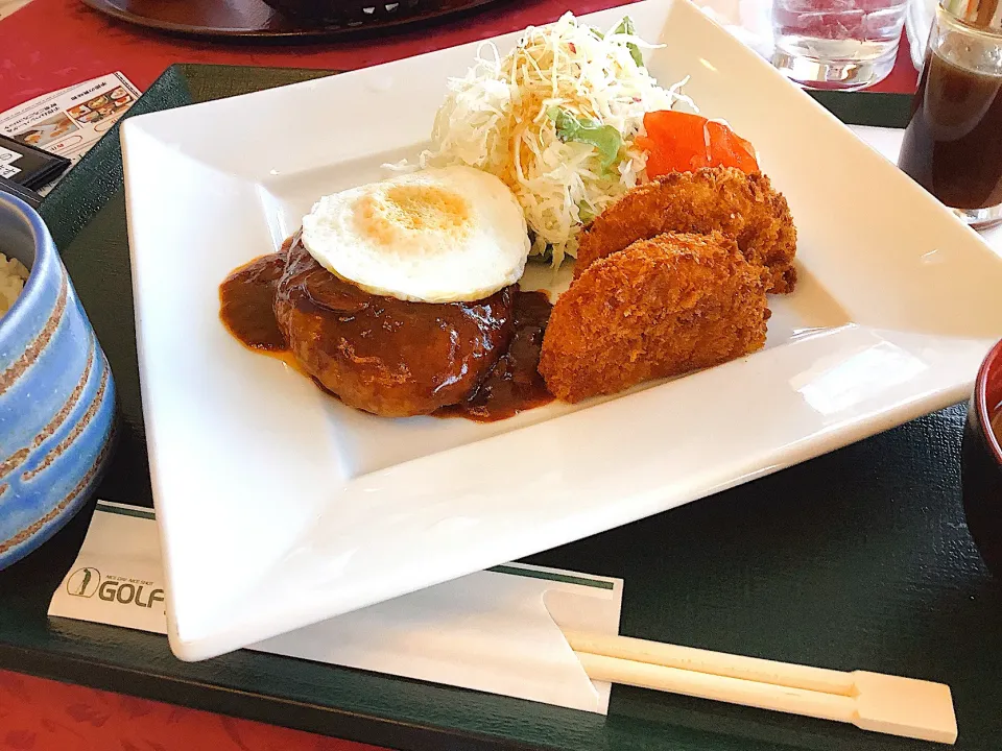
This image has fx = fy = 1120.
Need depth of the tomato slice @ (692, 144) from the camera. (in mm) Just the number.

433

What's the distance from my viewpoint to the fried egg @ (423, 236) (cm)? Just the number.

39.1

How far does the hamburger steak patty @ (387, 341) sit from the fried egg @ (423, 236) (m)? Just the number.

0.044

